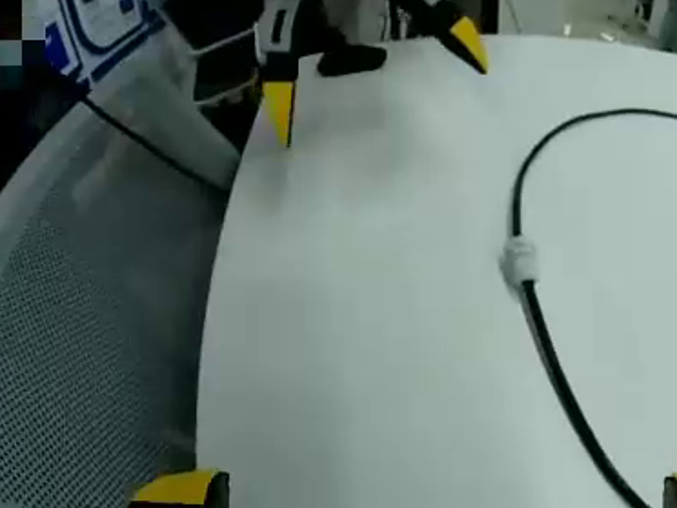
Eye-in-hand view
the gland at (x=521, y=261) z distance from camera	22.5 centimeters
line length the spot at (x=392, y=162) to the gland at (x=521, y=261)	16.5 centimeters
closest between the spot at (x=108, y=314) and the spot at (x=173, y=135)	the spot at (x=108, y=314)
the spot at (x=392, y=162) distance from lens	34.7 centimeters
